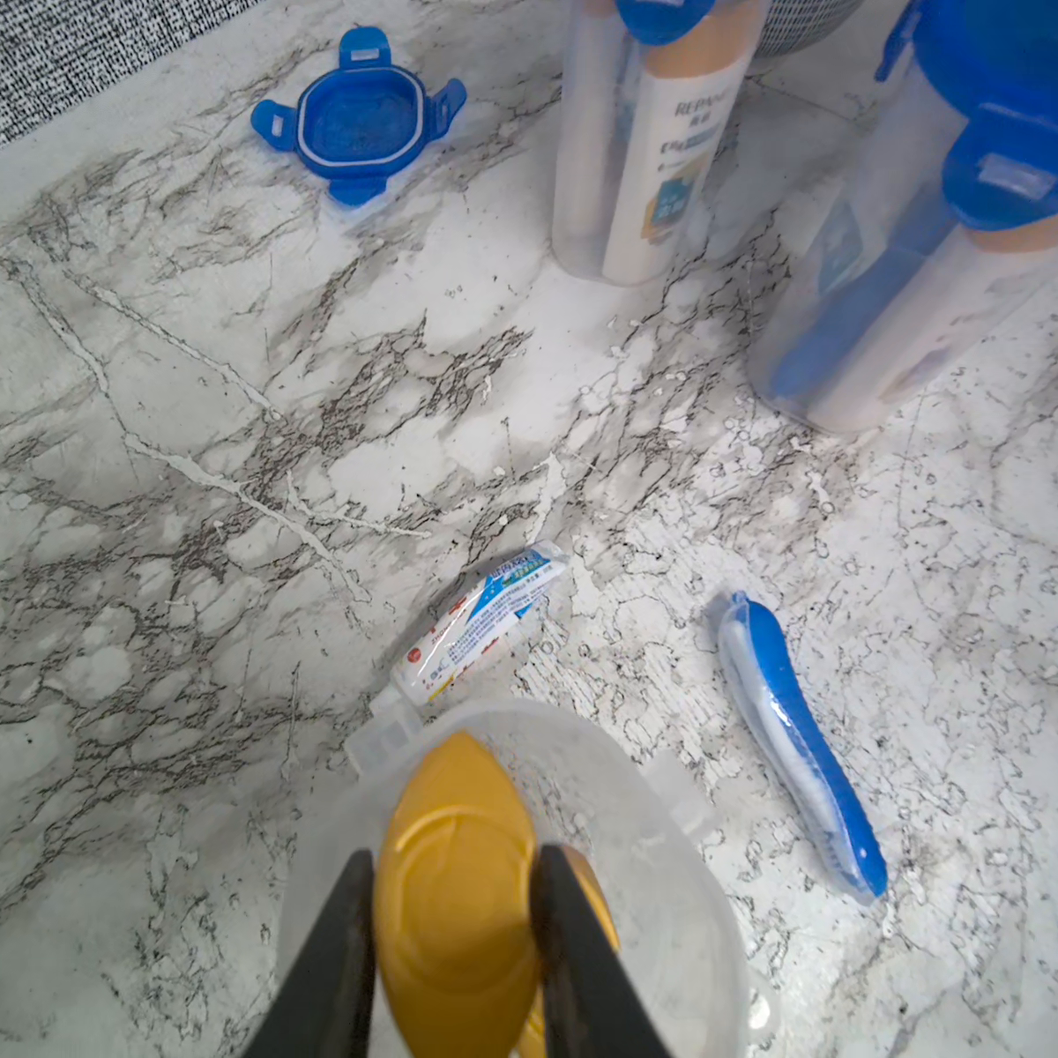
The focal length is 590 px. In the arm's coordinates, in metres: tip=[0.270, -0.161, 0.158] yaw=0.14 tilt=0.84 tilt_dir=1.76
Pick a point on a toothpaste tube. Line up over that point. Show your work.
Toothpaste tube: at (480, 623)
Where the gripper would land: (442, 873)
Gap right in the image ≈ 0.009 m
Gap up in the image ≈ 0.069 m
Image right, in the arm's axes = (cos(yaw), sin(yaw)) = (cos(0.14), sin(0.14)) = (0.990, 0.140)
Image up, in the arm's axes = (-sin(yaw), cos(yaw)) = (-0.140, 0.990)
Move = gap right × image right + gap up × image up = 0.009 × (0.990, 0.140) + 0.069 × (-0.140, 0.990) = (-0.001, 0.070) m
Goal = tip + move = (0.270, -0.161) + (-0.001, 0.070) = (0.269, -0.091) m
Length of the move = √((-0.001)² + 0.070²) = 0.070 m
Lined up to begin with (within 0.02 m)? 0.070 ≥ 0.02, so no
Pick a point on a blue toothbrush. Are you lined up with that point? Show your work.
Blue toothbrush: at (799, 751)
Where the gripper would land: (442, 873)
Gap right in the image ≈ 0.125 m
Gap up in the image ≈ 0.022 m
Image right, in the arm's axes = (cos(yaw), sin(yaw)) = (cos(0.14), sin(0.14)) = (0.990, 0.140)
Image up, in the arm's axes = (-sin(yaw), cos(yaw)) = (-0.140, 0.990)
Move = gap right × image right + gap up × image up = 0.125 × (0.990, 0.140) + 0.022 × (-0.140, 0.990) = (0.121, 0.039) m
Goal = tip + move = (0.270, -0.161) + (0.121, 0.039) = (0.391, -0.122) m
Length of the move = √(0.121² + 0.039²) = 0.127 m
Lined up (within 0.02 m)? 0.127 ≥ 0.02, so no
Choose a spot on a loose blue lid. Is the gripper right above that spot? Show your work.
Loose blue lid: at (356, 119)
Where the gripper would land: (442, 873)
Gap right in the image ≈ -0.056 m
Gap up in the image ≈ 0.352 m
Image right, in the arm's axes = (cos(yaw), sin(yaw)) = (cos(0.14), sin(0.14)) = (0.990, 0.140)
Image up, in the arm's axes = (-sin(yaw), cos(yaw)) = (-0.140, 0.990)
Move = gap right × image right + gap up × image up = -0.056 × (0.990, 0.140) + 0.352 × (-0.140, 0.990) = (-0.105, 0.341) m
Goal = tip + move = (0.270, -0.161) + (-0.105, 0.341) = (0.165, 0.180) m
Length of the move = √((-0.105)² + 0.341²) = 0.357 m
Lined up (within 0.02 m)? 0.357 ≥ 0.02, so no
